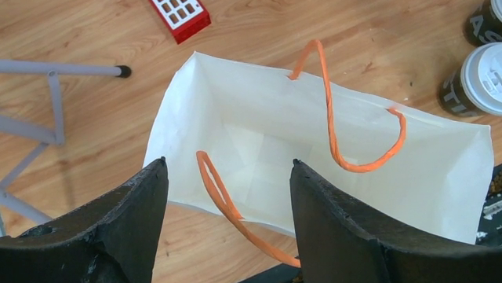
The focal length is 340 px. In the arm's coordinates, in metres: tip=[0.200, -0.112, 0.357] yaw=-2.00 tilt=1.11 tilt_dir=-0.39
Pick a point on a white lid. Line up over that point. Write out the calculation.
White lid: at (501, 70)
Where the gripper would land: (245, 192)
Offset right in the picture: about 0.306 m
Offset up in the picture: about 0.139 m
Picture right, in the arm's axes = (cos(yaw), sin(yaw)) = (cos(-2.00), sin(-2.00)) = (-0.416, -0.909)
Picture up, in the arm's axes = (-sin(yaw), cos(yaw)) = (0.909, -0.416)
Move = offset right * picture right + offset up * picture up = 0.306 * (-0.416, -0.909) + 0.139 * (0.909, -0.416) = (-0.001, -0.336) m
Target = tip + move = (0.200, -0.112) + (-0.001, -0.336) = (0.199, -0.448) m
Length of the move = sqrt((-0.001)^2 + (-0.336)^2) = 0.336 m
Lined up to begin with (within 0.02 m)? 0.336 >= 0.02, so no
